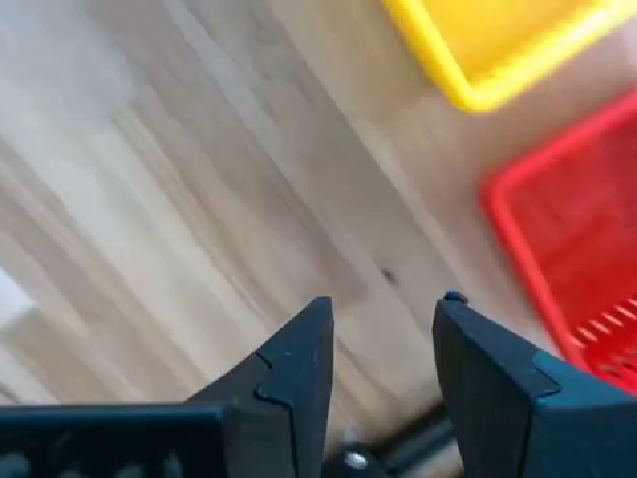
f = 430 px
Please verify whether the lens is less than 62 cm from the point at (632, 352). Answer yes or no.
yes

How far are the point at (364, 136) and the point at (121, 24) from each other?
It comes to 14.4 cm.

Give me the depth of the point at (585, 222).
It's roughly 26.4 cm from the lens.

